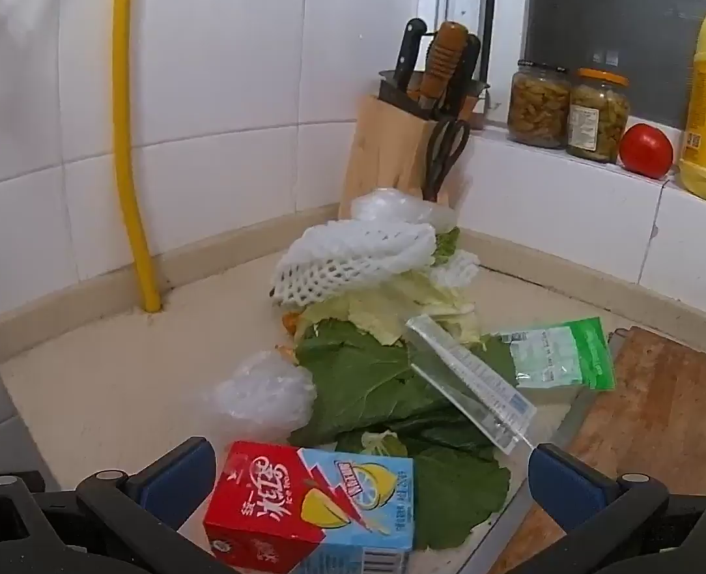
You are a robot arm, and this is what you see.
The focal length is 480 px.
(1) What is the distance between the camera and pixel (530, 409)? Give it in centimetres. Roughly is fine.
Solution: 32 cm
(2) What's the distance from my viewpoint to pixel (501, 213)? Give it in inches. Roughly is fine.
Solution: 25 in
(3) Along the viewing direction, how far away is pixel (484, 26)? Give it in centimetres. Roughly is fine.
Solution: 71 cm
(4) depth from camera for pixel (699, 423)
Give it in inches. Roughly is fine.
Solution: 12 in
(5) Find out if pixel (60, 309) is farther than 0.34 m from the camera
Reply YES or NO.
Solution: YES
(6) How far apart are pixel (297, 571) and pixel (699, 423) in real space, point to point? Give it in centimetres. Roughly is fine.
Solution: 33 cm
